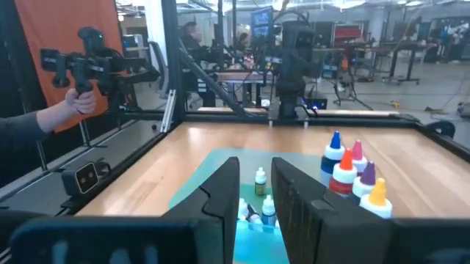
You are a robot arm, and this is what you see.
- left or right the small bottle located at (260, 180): Right
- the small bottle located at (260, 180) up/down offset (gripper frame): Down 0.153 m
